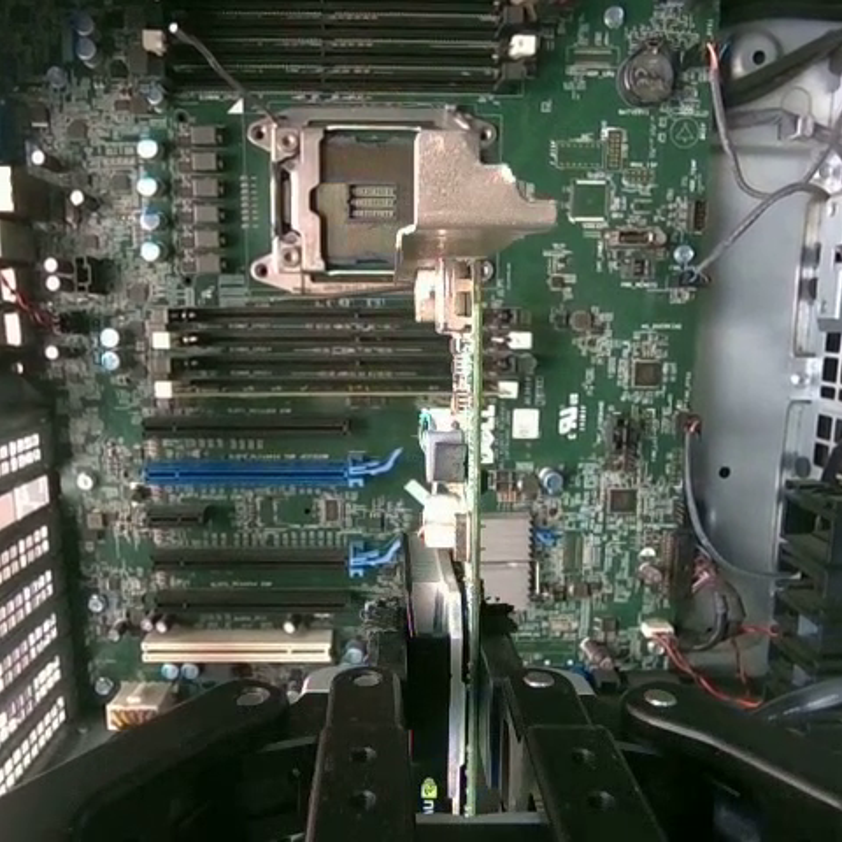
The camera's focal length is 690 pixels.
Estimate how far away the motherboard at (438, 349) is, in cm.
29.7
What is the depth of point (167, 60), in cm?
27.0
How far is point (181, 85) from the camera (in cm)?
28.1
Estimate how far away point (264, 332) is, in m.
0.298
